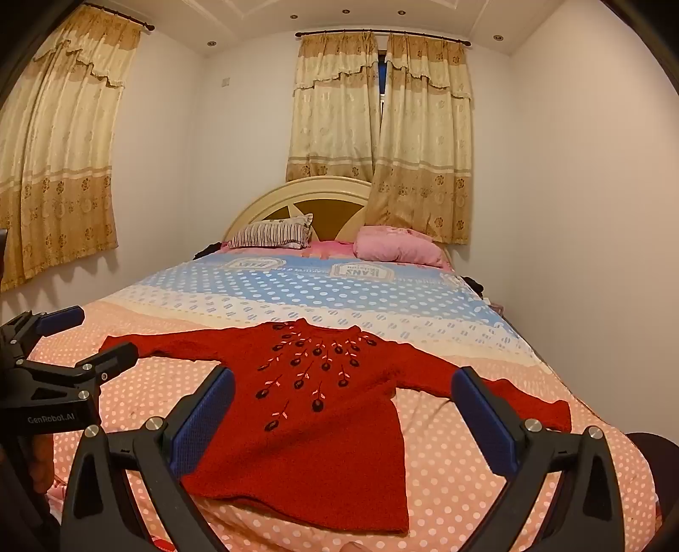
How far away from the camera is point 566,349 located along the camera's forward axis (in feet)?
4.042

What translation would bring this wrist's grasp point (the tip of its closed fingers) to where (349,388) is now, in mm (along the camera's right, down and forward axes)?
(9, 140, 339)

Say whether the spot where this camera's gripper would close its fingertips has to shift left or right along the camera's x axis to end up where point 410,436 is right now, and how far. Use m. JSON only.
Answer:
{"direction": "right", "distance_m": 0.102}

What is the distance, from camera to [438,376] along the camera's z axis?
0.512 m

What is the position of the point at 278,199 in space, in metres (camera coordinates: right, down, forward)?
(-0.560, -0.820, 2.110)

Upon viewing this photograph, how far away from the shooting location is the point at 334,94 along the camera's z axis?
1.775 meters

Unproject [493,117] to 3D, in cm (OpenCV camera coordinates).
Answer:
(134.1, -158.3, 165.9)

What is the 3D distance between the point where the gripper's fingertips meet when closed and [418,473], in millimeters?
280

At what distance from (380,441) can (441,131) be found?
2.229 m

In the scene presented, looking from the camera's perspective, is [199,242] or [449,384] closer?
[449,384]

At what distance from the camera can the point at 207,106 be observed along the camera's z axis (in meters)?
1.952

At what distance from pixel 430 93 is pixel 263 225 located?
71.72 inches

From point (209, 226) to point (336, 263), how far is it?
64.38 inches

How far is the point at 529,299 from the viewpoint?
1737 mm

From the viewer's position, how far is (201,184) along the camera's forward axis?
2211mm

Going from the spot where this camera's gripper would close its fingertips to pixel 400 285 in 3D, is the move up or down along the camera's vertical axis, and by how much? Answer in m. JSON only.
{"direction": "up", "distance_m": 0.076}

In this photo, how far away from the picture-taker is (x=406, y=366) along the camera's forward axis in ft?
1.790

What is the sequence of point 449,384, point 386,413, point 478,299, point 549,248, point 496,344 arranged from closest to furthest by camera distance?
point 386,413 → point 449,384 → point 496,344 → point 478,299 → point 549,248

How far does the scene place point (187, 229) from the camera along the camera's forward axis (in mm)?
2371

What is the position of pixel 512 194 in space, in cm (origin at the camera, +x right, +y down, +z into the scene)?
(150.4, -88.4, 184.9)

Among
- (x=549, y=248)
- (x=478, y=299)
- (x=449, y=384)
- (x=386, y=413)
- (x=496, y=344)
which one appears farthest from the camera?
(x=549, y=248)

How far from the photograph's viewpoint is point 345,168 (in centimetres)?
200.1

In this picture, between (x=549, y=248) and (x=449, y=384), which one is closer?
(x=449, y=384)

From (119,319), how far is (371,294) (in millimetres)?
936

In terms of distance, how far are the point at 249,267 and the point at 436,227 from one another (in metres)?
1.469

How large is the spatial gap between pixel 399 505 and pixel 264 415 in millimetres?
250

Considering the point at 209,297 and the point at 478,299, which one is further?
the point at 478,299
